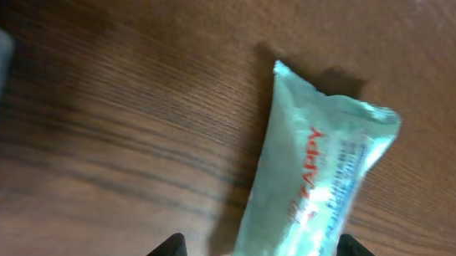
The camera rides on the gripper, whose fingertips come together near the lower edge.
(1) Along the tool's pointing axis, how far past the tip is the pale green pouch at pixel (331, 133)? Give it in cm. Round it.
Solution: 3
(2) State whether the pale green pouch at pixel (331, 133) appears left or right of the gripper.
Solution: right
(3) For pointing straight at the pale green pouch at pixel (331, 133), is the needed shift up or down in the camera frame?
Solution: up
